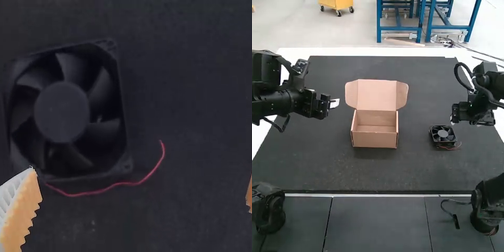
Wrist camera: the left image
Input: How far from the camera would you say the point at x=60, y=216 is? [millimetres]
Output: roughly 231 millimetres
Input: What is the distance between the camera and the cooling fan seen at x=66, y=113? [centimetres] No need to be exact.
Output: roughly 20 centimetres
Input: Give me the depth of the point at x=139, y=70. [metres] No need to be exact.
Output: roughly 0.23 metres
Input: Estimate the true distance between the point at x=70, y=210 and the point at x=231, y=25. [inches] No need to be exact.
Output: roughly 8 inches
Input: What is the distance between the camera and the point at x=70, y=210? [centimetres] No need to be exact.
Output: roughly 23 centimetres
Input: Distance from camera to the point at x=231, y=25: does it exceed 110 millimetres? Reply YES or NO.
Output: YES
